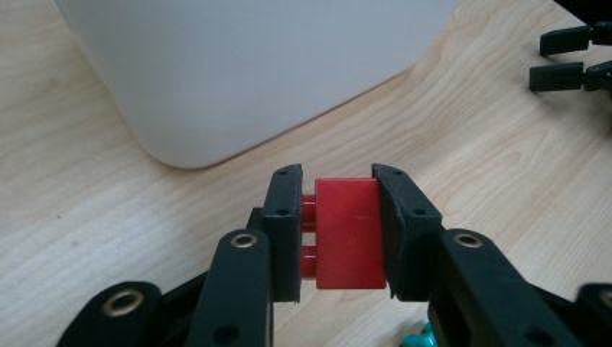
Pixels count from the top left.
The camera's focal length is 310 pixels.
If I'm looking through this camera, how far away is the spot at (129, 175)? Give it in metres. 0.188m
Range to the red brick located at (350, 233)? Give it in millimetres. 95mm
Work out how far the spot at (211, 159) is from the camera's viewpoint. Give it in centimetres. 18.5cm
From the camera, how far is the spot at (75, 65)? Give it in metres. 0.216m
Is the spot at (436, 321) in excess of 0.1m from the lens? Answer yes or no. no
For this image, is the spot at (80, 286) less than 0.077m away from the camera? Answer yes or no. no
